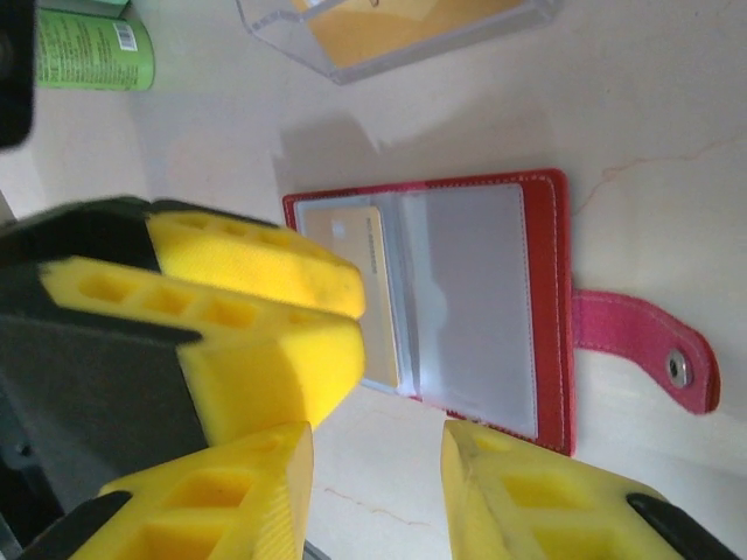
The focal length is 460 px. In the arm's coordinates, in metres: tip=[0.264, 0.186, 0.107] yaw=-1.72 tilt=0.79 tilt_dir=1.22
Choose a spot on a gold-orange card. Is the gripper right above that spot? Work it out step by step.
Gold-orange card: pixel (398, 23)
Spot straight below the gripper: (559, 323)
Offset right in the image ≈ -0.071 m
Offset up in the image ≈ 0.097 m
Image right, in the arm's axes = (cos(yaw), sin(yaw)) = (cos(-1.72), sin(-1.72)) = (-0.149, -0.989)
Image up, in the arm's axes = (-sin(yaw), cos(yaw)) = (0.989, -0.149)
Move = offset right × image right + offset up × image up = -0.071 × (-0.149, -0.989) + 0.097 × (0.989, -0.149) = (0.107, 0.056) m
Goal = tip + move = (0.264, 0.186) + (0.107, 0.056) = (0.371, 0.242) m
Distance to move = √(0.107² + 0.056²) = 0.121 m
Lined up (within 0.02 m)? 0.121 ≥ 0.02, so no
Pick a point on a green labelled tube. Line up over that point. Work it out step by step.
Green labelled tube: pixel (89, 53)
Spot straight below the gripper: (559, 323)
Offset right in the image ≈ -0.323 m
Offset up in the image ≈ 0.108 m
Image right, in the arm's axes = (cos(yaw), sin(yaw)) = (cos(-1.72), sin(-1.72)) = (-0.149, -0.989)
Image up, in the arm's axes = (-sin(yaw), cos(yaw)) = (0.989, -0.149)
Move = offset right × image right + offset up × image up = -0.323 × (-0.149, -0.989) + 0.108 × (0.989, -0.149) = (0.155, 0.303) m
Goal = tip + move = (0.264, 0.186) + (0.155, 0.303) = (0.419, 0.489) m
Distance to move = √(0.155² + 0.303²) = 0.340 m
Lined up before the move (within 0.02 m)? 0.340 ≥ 0.02, so no
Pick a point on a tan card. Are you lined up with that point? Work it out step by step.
Tan card: pixel (377, 292)
Spot straight below the gripper: (559, 323)
Offset right in the image ≈ -0.081 m
Offset up in the image ≈ -0.009 m, ignoring height (the point only appears above the landing spot because of the viewpoint)
Image right, in the arm's axes = (cos(yaw), sin(yaw)) = (cos(-1.72), sin(-1.72)) = (-0.149, -0.989)
Image up, in the arm's axes = (-sin(yaw), cos(yaw)) = (0.989, -0.149)
Move = offset right × image right + offset up × image up = -0.081 × (-0.149, -0.989) + (-0.009) × (0.989, -0.149) = (0.003, 0.081) m
Goal = tip + move = (0.264, 0.186) + (0.003, 0.081) = (0.267, 0.267) m
Distance to move = √(0.003² + 0.081²) = 0.081 m
Lined up (within 0.02 m)? 0.081 ≥ 0.02, so no
